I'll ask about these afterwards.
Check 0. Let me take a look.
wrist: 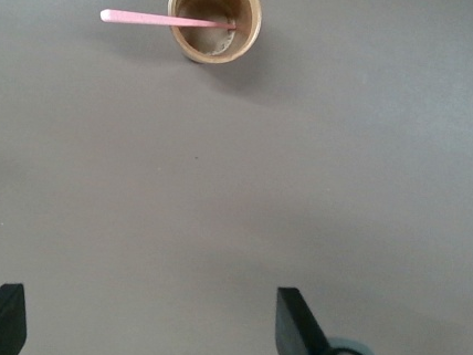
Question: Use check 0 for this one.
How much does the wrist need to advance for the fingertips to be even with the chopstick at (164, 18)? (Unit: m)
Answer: 0.205 meters.

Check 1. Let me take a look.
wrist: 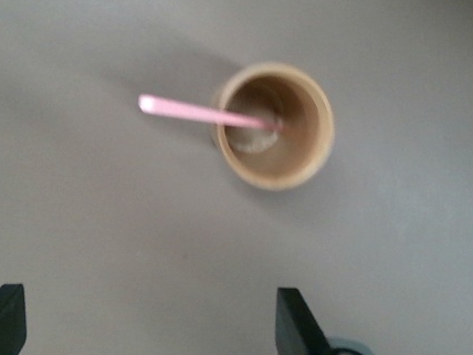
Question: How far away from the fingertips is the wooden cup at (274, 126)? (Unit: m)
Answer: 0.251 meters.

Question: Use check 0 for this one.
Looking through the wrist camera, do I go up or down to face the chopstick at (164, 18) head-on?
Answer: Up.

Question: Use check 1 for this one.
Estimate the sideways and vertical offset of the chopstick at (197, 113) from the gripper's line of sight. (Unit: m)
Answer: Right 0.020 meters, up 0.065 meters.

